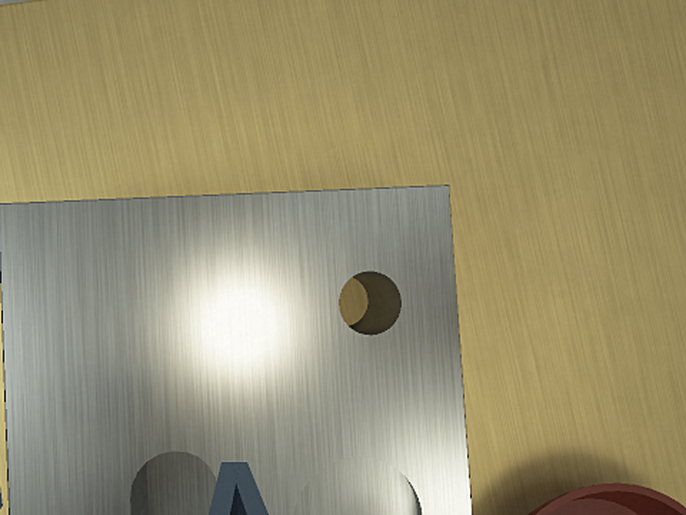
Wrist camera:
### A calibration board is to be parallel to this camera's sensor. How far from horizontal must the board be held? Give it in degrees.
10 degrees.

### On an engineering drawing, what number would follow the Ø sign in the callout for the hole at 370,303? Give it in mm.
20 mm.

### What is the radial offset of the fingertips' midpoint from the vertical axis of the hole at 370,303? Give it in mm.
69 mm.

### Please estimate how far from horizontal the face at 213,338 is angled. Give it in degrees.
0 degrees.

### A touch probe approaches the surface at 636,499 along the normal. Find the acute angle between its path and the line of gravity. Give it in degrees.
63 degrees.

